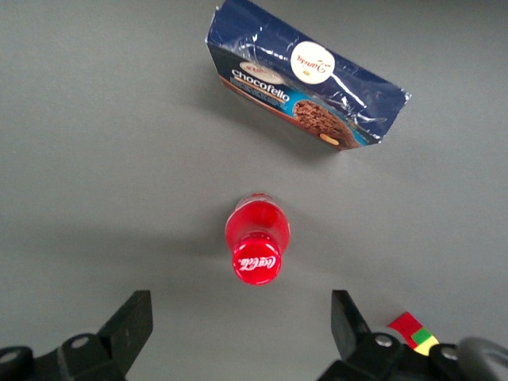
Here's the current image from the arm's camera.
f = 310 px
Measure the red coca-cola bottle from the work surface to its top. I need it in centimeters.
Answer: In this pose, the height of the red coca-cola bottle is 18.3 cm.
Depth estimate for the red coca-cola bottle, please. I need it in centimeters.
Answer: From where the picture was taken, the red coca-cola bottle is about 18.2 cm away.
